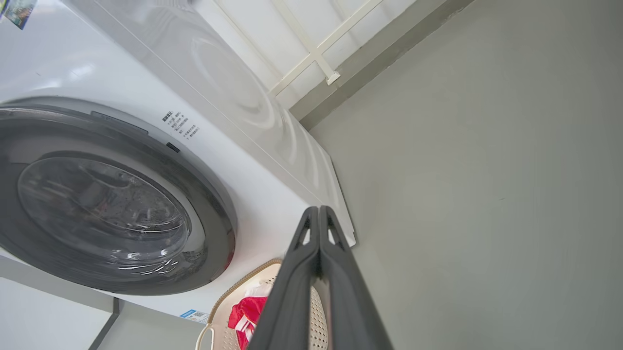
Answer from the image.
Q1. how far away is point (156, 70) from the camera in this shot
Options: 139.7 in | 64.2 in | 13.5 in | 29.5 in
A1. 13.5 in

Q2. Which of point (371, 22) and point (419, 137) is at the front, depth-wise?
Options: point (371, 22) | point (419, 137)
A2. point (419, 137)

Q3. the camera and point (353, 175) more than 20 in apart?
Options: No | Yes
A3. Yes

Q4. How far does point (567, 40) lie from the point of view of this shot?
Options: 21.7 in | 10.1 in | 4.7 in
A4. 21.7 in

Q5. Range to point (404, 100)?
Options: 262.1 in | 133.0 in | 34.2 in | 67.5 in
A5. 34.2 in

